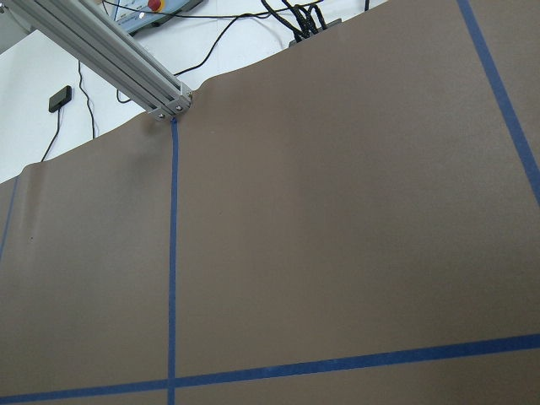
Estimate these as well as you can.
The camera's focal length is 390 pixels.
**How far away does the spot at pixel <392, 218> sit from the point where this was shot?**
380 mm

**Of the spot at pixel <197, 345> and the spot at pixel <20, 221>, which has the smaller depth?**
the spot at pixel <197, 345>

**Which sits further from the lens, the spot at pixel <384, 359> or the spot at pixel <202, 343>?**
the spot at pixel <202, 343>

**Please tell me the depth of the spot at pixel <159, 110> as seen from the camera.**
575 mm

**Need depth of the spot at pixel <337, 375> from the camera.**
353 mm

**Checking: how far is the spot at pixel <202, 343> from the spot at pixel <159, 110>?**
337 mm

